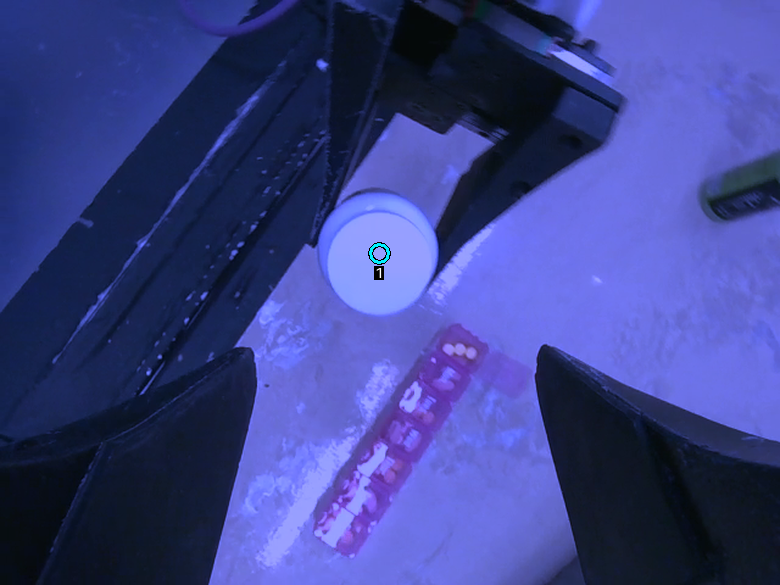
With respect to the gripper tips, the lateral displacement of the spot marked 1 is 6 millimeters to the left.
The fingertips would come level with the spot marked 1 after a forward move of 42 millimeters.
